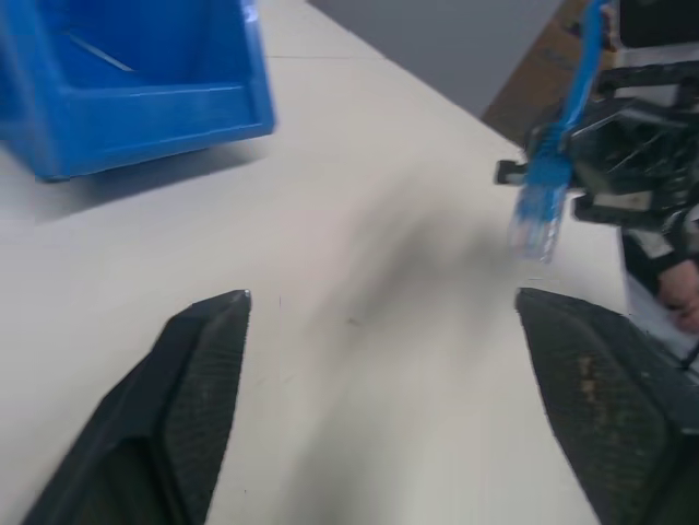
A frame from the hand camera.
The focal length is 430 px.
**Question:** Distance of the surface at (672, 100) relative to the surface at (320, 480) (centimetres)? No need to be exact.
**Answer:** 18 centimetres

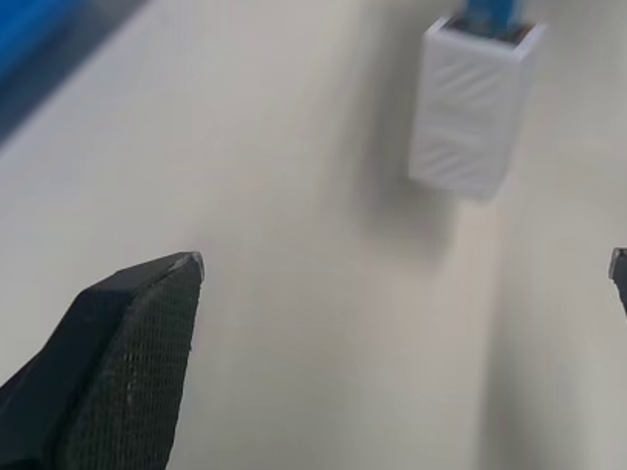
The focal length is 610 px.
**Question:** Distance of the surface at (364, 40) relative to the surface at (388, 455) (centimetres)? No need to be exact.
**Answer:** 13 centimetres

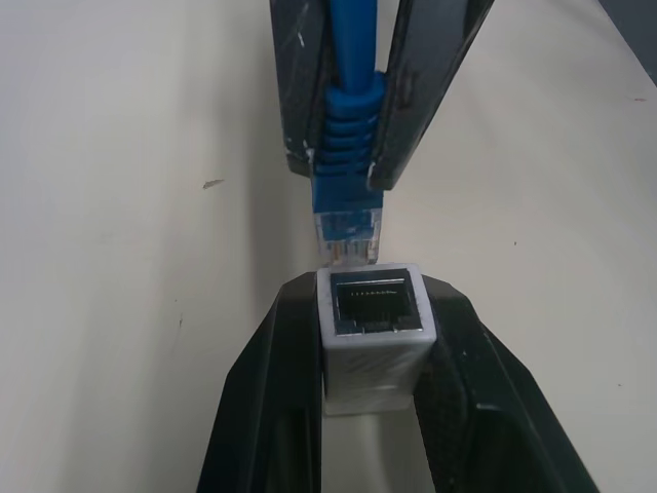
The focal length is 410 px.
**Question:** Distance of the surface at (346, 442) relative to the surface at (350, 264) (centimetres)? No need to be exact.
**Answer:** 4 centimetres

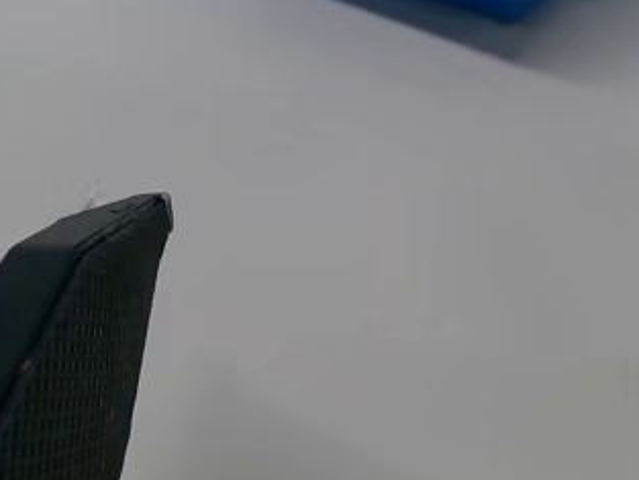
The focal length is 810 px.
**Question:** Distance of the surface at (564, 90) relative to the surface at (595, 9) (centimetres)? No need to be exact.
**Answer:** 5 centimetres

